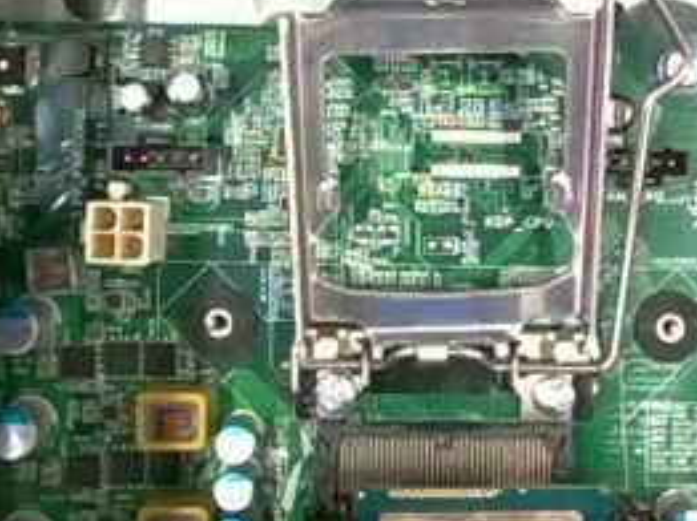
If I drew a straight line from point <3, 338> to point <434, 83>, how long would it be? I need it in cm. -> 8.0
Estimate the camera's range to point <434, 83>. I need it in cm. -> 17.4
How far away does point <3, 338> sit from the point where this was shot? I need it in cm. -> 17.2
